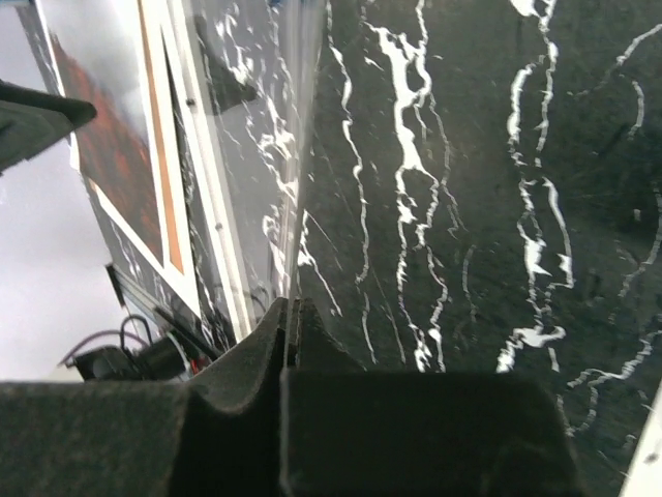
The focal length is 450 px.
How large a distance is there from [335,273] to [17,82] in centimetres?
67.6

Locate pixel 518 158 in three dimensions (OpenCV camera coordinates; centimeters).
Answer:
(7.1, -3.4, 17.3)

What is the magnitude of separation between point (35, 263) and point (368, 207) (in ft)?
2.43

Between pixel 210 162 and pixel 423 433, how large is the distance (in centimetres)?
35.9

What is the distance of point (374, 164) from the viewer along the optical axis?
0.23 m

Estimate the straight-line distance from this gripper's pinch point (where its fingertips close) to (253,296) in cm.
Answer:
25.8

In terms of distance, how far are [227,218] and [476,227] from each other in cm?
23.8

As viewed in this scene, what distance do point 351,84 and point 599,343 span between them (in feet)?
0.52

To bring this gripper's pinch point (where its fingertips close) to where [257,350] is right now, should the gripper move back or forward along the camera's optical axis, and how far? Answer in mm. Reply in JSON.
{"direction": "back", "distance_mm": 55}

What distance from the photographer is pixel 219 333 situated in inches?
20.29

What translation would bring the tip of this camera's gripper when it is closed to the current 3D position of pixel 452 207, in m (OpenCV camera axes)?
(0.068, -0.038, 0.056)

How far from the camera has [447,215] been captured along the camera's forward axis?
20.8 cm

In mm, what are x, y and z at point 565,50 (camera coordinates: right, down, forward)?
(76, -64, 147)

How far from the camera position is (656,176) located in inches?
5.61

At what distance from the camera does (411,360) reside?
0.886 feet

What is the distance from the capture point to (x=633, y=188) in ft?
0.49

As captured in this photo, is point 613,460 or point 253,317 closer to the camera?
point 613,460

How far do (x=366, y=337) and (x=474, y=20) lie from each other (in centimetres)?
19.4

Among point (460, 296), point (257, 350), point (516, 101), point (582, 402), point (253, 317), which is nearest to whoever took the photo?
point (257, 350)

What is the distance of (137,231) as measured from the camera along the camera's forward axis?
0.60 m

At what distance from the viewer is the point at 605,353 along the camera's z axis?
0.580 feet

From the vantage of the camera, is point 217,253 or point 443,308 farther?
point 217,253

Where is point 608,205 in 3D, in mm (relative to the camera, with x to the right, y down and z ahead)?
(95, -15, 156)

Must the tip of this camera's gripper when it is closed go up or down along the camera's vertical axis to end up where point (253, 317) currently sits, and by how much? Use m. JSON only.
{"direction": "down", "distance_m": 0.045}

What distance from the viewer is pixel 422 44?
184 mm

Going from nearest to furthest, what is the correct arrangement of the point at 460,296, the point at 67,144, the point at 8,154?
1. the point at 460,296
2. the point at 8,154
3. the point at 67,144

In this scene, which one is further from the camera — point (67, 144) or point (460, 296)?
point (67, 144)
